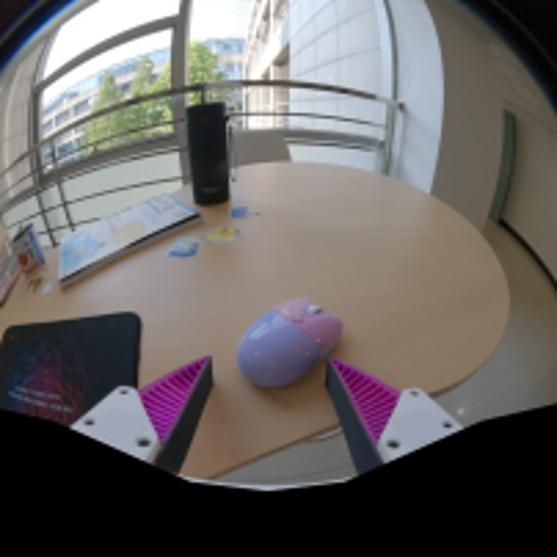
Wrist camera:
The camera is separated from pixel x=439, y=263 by 13in.
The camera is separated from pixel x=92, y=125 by 41in.
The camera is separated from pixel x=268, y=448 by 6in.
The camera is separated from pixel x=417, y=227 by 17in.
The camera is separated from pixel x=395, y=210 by 19in.
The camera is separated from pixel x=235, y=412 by 7in.
